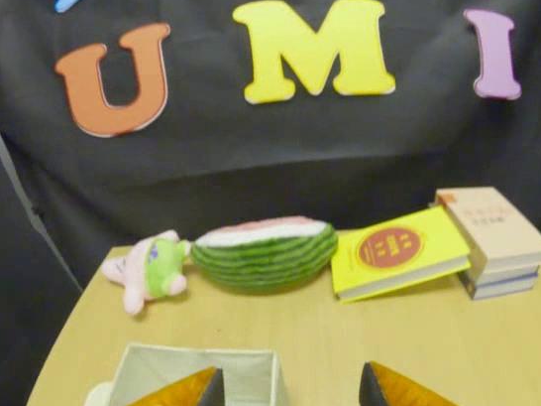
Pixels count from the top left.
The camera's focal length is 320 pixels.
**What is the depth value of the desk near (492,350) in cm? Roughly is fine. Answer in JSON.**
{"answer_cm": 41}

**Longest side of the watermelon cushion — how long in cm? Roughly is fine. Answer in JSON.**
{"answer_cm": 27}

**How much distance separates the camera from the watermelon cushion in cm? Roughly is fine. Answer in JSON.**
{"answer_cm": 57}

**Length of the straight line joining the watermelon cushion near (265,253) and the plush toy near (151,268) in cm? Roughly is fine. Answer in JSON.**
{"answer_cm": 21}

**Looking at this photo, what's the depth of the plush toy in cm? Roughly is fine. Answer in JSON.**
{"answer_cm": 54}

**How far away does the yellow book sit from the point where this was shot in cm? Roughly is fine. Answer in JSON.**
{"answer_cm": 59}

